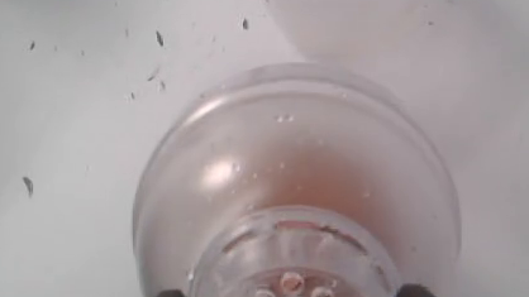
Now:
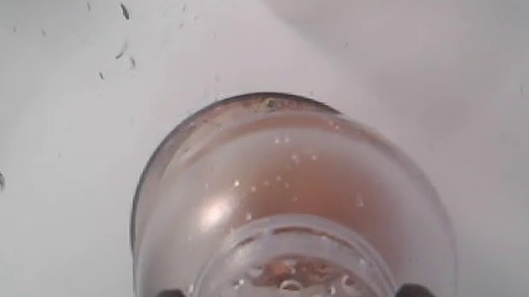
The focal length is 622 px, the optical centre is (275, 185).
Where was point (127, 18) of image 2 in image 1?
[161, 45]
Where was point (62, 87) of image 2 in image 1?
[95, 104]
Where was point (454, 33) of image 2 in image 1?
[464, 78]
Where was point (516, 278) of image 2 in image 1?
out of view
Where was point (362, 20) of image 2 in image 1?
[379, 61]
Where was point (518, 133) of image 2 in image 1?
[519, 174]
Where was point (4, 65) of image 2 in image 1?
[42, 80]
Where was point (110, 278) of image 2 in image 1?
[125, 287]
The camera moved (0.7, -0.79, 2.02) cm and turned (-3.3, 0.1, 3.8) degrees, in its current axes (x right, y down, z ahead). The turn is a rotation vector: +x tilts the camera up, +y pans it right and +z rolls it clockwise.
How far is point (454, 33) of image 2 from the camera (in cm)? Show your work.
Same point in image 1: (464, 78)
Lens distortion: small
With the camera's turn undone = (464, 78) rotated by (3.3, -0.1, -3.8) degrees = (456, 28)
Shift in y = 28 - 33 = -5 px, too small to triangulate
Depth ≈ 32.8 cm
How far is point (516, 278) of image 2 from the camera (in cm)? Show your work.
Same point in image 1: out of view, so can't triangulate
Depth ≈ 32.9 cm
